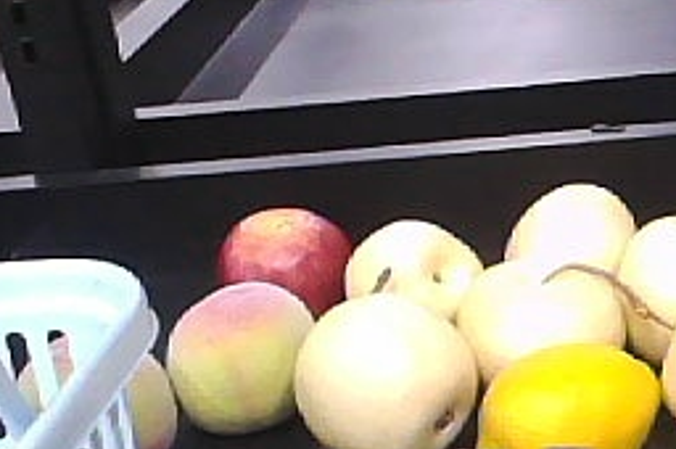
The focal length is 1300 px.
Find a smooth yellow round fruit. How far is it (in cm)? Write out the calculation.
Location: (569, 394)
Opposite edges: (479, 413), (656, 413)
Size in the image = 656 − 479 = 177 px
Real size ≈ 8.0 cm
Depth = focal length × real size / size in the image = 1300 × 8.0 / 177 = 58.8 cm
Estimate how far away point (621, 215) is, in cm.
72.9
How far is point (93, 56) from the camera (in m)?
0.881
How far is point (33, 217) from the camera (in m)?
0.848
